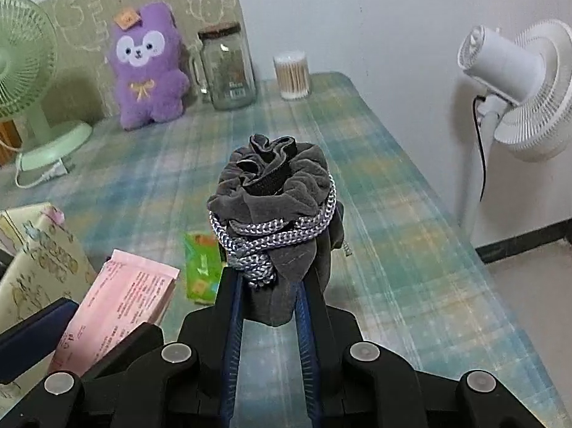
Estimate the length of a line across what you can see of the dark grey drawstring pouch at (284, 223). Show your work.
Physical size ≈ 3.9 cm
Opposite edges: (222, 246), (341, 203)
Apparent size = √((341 - 222)² + (246 - 203)²) = 127 px
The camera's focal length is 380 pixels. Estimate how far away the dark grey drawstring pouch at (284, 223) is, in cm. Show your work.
Depth = focal length · physical size / apparent size = 380 · 3.9 / 127 = 11.7 cm
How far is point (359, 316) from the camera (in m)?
0.263
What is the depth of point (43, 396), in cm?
6.1
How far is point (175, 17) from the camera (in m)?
0.666
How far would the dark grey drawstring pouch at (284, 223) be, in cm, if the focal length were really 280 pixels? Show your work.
Depth = focal length · physical size / apparent size = 280 · 3.9 / 127 = 8.6 cm
